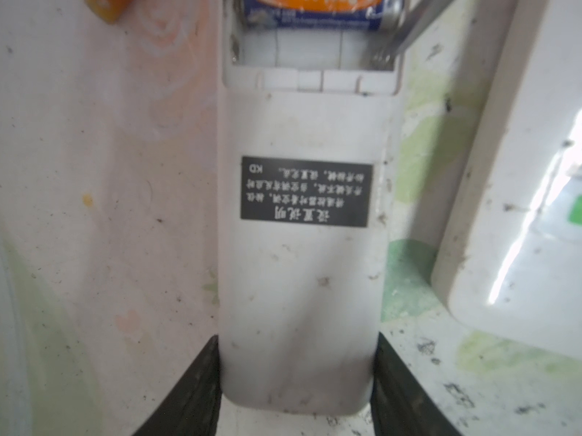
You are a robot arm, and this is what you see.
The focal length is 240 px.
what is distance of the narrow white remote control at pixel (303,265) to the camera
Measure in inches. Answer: Around 2.9 inches
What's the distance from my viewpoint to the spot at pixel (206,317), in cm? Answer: Around 11.4 centimetres
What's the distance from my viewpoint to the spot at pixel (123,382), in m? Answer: Around 0.137 metres
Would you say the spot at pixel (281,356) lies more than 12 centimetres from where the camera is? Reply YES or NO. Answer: NO
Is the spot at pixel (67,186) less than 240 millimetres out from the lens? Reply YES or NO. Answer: YES
